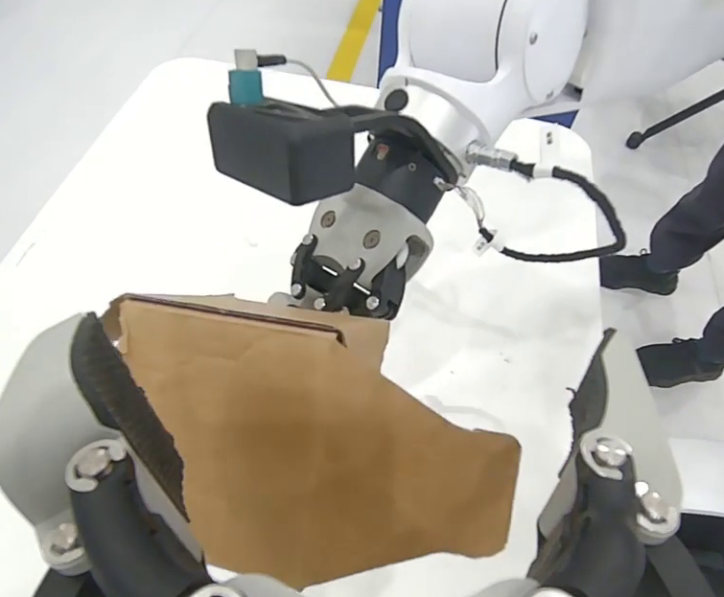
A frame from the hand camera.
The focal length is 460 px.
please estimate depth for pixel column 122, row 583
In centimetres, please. About 7 cm
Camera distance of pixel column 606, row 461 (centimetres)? About 8 cm
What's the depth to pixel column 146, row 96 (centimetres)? About 61 cm
